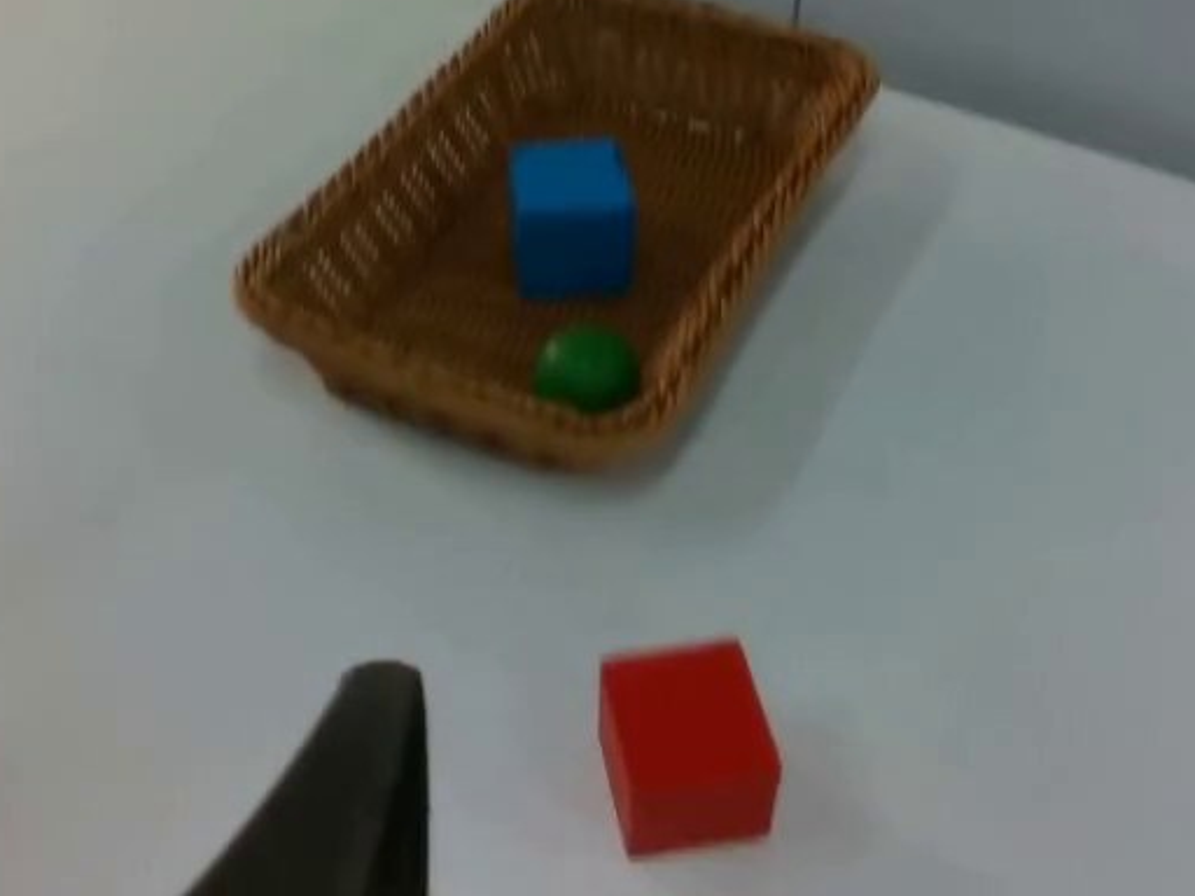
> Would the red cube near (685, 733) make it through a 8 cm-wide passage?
yes
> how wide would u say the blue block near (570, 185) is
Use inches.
About 2.0 in, judging by the image.
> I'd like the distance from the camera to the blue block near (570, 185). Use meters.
Maybe 0.610 m.
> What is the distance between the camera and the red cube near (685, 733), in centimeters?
I'd estimate 44.7 cm.
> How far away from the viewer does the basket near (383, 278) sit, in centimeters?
64.8 cm, roughly.
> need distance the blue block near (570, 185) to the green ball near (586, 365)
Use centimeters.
approx 9.5 cm
